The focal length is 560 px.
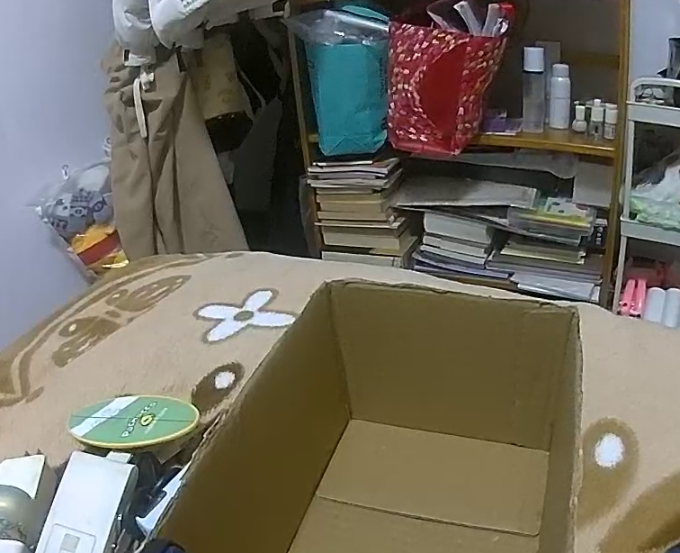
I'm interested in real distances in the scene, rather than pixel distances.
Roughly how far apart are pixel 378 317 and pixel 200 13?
0.79 m

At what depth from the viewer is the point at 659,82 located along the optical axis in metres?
0.84

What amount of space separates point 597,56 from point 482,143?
13.54 inches

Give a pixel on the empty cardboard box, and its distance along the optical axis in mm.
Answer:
(544,418), 309 mm

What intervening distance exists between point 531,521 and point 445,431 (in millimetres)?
82

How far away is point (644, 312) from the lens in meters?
1.04

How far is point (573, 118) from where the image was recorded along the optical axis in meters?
1.08

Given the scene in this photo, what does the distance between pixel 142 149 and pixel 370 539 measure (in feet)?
3.73

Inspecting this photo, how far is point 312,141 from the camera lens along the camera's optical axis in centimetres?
125.8

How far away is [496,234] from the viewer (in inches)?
47.27

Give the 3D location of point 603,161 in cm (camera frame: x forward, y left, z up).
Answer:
(102.4, -51.7, 25.1)

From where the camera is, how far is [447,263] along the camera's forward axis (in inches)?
49.00

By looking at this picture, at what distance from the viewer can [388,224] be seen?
4.076 feet

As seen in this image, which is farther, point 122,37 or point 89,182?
point 89,182

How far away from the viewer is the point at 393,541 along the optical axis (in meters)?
0.28

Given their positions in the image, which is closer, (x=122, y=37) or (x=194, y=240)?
(x=122, y=37)

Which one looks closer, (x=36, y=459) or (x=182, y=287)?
(x=36, y=459)

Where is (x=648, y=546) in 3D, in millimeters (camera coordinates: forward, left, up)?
(249, -172, -147)
